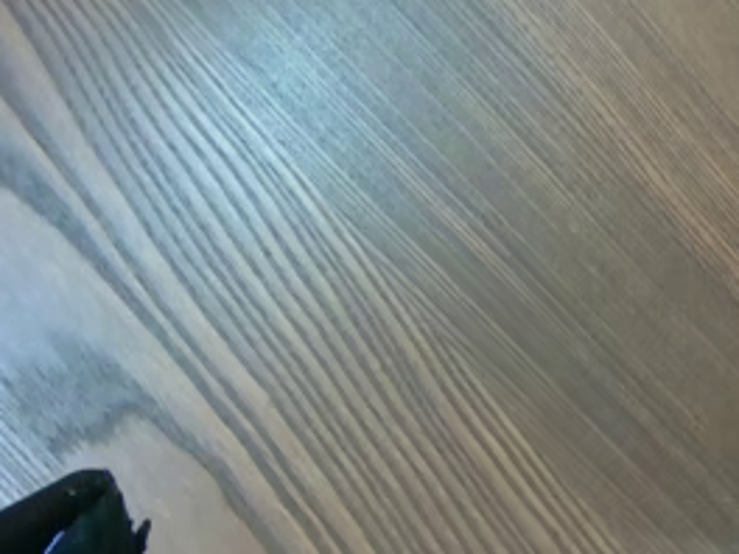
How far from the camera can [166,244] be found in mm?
423

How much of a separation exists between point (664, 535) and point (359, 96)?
0.808ft

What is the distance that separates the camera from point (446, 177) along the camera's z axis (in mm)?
424

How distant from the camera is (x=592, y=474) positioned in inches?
16.16

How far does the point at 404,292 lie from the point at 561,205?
8.3cm

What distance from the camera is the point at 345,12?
43.2 centimetres

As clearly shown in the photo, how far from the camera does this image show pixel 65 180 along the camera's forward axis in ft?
1.397

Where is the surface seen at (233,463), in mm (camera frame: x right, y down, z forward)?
(-54, 78, 414)

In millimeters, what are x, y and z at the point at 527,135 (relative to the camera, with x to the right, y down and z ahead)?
(75, -67, 426)

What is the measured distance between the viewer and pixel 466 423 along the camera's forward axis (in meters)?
0.413

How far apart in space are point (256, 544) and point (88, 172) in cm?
17.5

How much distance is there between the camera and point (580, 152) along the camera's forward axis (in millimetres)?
425

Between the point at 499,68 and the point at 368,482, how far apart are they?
0.199 m

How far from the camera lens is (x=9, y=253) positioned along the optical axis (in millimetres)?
423

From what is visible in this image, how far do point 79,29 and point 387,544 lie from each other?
0.264 metres

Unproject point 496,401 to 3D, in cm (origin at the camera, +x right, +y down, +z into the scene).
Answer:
(5.8, 5.6, 41.4)

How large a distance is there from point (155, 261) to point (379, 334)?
3.96 inches

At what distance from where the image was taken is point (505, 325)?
41.7 centimetres
